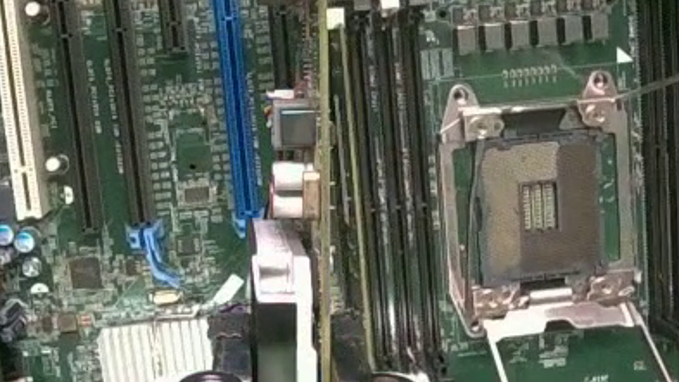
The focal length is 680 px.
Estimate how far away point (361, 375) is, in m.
0.116
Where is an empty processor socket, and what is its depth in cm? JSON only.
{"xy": [539, 210], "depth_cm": 27.0}
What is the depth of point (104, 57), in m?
0.261
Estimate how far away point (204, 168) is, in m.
0.266
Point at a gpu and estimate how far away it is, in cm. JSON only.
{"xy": [282, 292], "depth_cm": 13.1}
